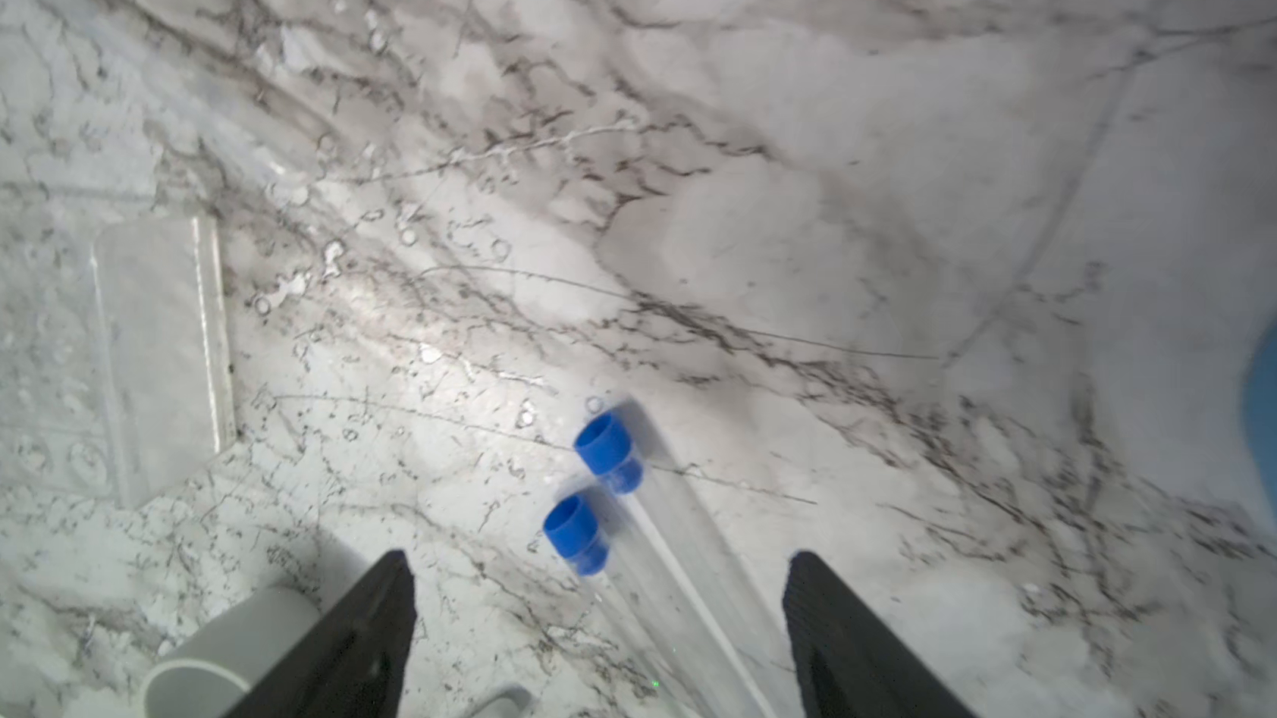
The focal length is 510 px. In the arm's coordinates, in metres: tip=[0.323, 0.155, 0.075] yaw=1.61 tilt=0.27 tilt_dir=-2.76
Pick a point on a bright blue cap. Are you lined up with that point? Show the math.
Bright blue cap: at (605, 444)
Where the gripper would land: (613, 433)
Error right in the picture ≈ -0.002 m
Error up in the picture ≈ -0.003 m
Picture right, in the arm's axes = (cos(yaw), sin(yaw)) = (cos(1.61), sin(1.61)) = (-0.039, 0.999)
Picture up, in the arm's axes = (-sin(yaw), cos(yaw)) = (-0.999, -0.039)
Move = error right * picture right + error up * picture up = -0.002 * (-0.039, 0.999) + (-0.003) * (-0.999, -0.039) = (0.003, -0.002) m
New position = tip + move = (0.323, 0.155) + (0.003, -0.002) = (0.326, 0.153) m
Length of the move = sqrt(0.003^2 + (-0.002)^2) = 0.004 m
Lined up (within 0.02 m)? 0.004 < 0.02, so yes
